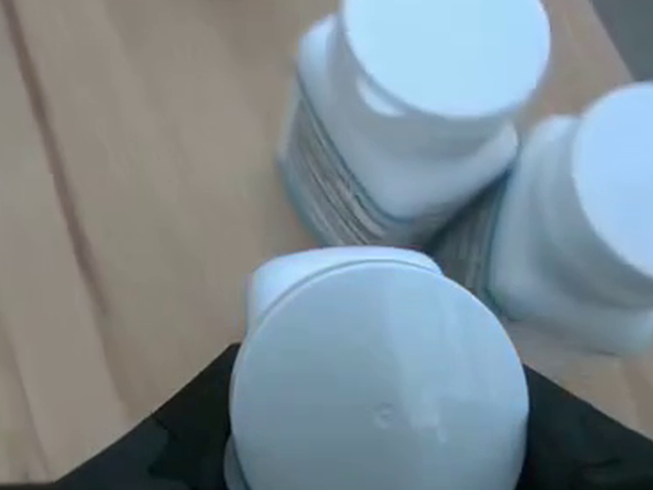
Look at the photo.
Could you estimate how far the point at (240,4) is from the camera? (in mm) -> about 213 mm
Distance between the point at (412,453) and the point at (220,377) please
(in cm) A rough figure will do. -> about 3 cm
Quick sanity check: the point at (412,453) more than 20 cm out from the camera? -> no
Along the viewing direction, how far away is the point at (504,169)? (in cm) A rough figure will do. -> about 13 cm
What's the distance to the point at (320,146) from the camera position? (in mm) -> about 143 mm
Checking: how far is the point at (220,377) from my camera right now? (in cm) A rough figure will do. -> about 9 cm
